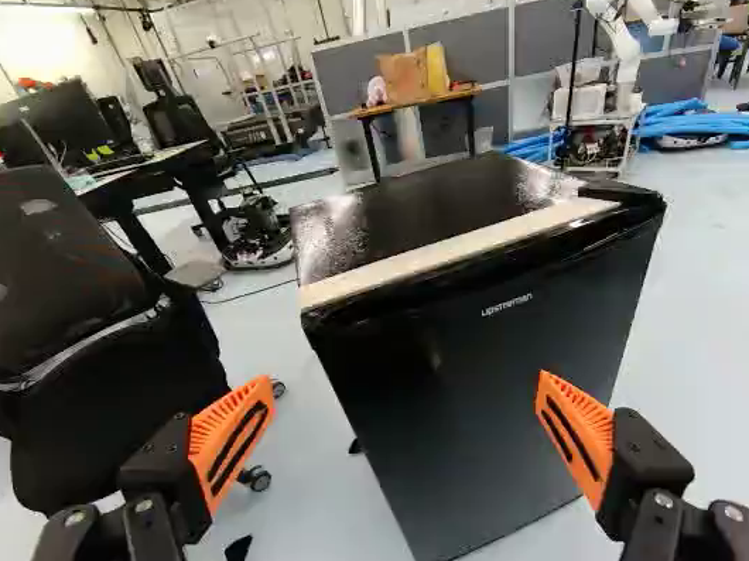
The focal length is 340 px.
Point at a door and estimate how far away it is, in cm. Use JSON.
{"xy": [506, 396], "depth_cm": 51.5}
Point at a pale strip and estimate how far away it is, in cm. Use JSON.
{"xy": [455, 256], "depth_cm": 39.8}
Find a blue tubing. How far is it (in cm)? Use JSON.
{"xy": [732, 126], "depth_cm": 255.4}
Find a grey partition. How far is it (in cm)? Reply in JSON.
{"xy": [551, 44], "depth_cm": 270.3}
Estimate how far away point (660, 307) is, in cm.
138.4
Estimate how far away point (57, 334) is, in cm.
81.1
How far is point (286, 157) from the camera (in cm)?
576.2
